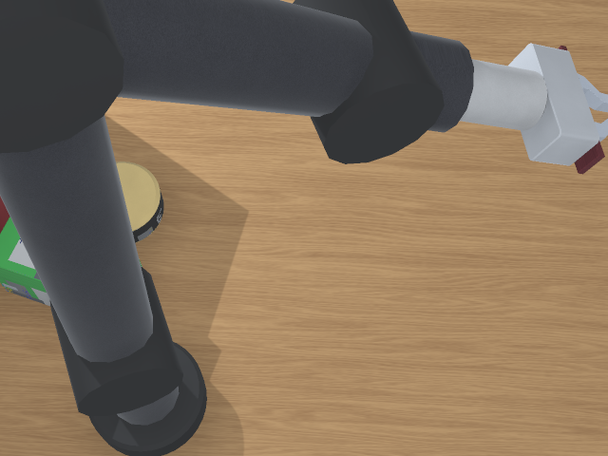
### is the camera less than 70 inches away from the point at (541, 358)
yes

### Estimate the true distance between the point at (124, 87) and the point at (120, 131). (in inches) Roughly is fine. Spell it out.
twenty-four inches

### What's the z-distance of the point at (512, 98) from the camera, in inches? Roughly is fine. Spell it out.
twenty-five inches

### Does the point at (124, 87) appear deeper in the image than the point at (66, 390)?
no

